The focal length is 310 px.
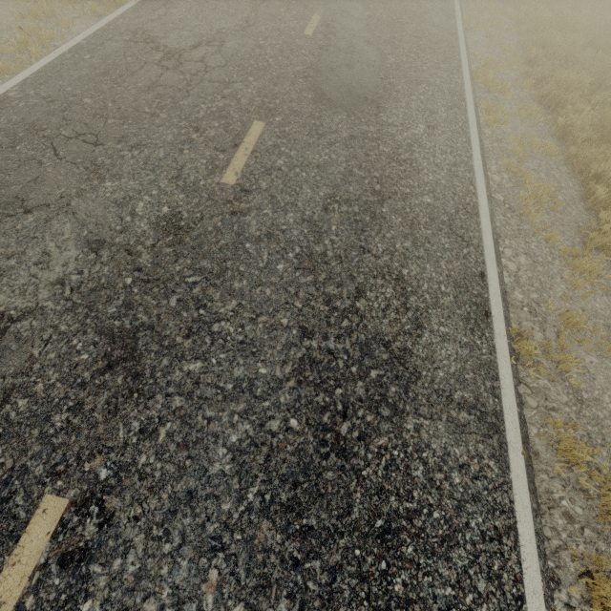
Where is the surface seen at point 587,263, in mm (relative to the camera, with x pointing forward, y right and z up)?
(4430, 4091, 602)

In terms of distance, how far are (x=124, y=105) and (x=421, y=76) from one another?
5.74 meters

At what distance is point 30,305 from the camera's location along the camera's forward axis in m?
2.79

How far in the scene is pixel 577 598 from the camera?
98.5 inches

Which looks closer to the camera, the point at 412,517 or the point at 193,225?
the point at 412,517

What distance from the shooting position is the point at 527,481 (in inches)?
110

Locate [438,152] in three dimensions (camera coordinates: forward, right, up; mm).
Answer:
(5129, 2236, 2572)

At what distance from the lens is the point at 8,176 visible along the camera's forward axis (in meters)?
3.54

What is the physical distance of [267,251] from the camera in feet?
11.4

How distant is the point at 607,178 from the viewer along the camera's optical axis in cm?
539

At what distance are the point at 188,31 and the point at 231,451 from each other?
24.5 feet

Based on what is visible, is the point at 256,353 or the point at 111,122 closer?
the point at 256,353

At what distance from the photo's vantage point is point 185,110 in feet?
15.0

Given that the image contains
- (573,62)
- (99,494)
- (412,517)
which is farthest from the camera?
(573,62)

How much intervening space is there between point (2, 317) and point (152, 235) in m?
1.48

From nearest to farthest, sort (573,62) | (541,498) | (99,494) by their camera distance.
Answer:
(99,494)
(541,498)
(573,62)

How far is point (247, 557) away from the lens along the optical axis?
214 centimetres

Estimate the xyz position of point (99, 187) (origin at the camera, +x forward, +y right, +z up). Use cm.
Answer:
(360, -243, 139)

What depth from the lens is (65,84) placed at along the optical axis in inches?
181

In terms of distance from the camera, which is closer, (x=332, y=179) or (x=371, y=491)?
(x=371, y=491)

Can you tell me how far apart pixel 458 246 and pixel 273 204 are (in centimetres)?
252

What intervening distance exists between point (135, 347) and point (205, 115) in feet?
12.2

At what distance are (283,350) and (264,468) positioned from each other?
1001 millimetres
